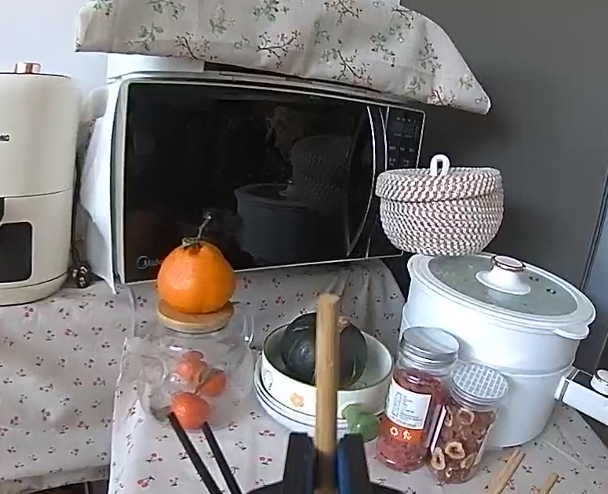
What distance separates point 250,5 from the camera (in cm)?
51.4

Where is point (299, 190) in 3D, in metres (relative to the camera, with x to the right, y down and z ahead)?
(-0.007, -0.077, 0.655)

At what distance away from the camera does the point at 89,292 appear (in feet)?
1.956

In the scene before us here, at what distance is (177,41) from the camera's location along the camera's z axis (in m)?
0.461

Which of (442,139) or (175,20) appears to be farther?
(442,139)

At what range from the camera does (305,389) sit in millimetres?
472

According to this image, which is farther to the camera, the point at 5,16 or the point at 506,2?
the point at 506,2

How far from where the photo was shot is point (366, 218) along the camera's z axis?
0.726m

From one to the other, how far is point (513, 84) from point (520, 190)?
0.194 m

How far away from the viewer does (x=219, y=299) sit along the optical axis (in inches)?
18.98

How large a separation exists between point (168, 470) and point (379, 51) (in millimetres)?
573

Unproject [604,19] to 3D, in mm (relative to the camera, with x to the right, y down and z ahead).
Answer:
(461, -385, 597)

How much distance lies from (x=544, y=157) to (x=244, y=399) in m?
0.607

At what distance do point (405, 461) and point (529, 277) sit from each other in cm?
29.1

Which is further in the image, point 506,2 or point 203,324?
point 506,2

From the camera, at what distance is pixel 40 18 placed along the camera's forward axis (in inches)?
25.88

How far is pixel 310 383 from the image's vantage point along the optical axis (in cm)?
49.6
